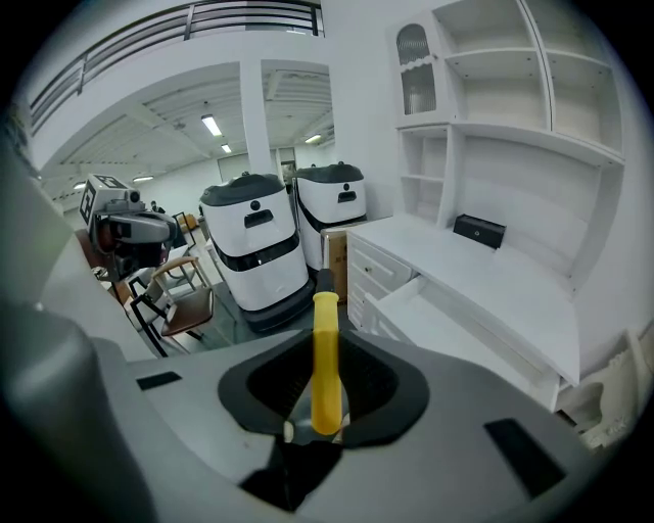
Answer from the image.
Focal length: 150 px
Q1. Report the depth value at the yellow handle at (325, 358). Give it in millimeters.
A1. 101 millimeters.

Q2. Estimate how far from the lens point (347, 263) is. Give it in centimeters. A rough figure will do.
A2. 82 centimeters.

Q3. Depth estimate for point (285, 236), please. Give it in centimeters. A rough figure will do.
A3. 90 centimeters.

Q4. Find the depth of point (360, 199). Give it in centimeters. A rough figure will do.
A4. 111 centimeters.

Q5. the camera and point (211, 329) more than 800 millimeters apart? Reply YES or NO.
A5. YES.

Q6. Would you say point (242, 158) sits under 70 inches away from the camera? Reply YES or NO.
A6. NO.

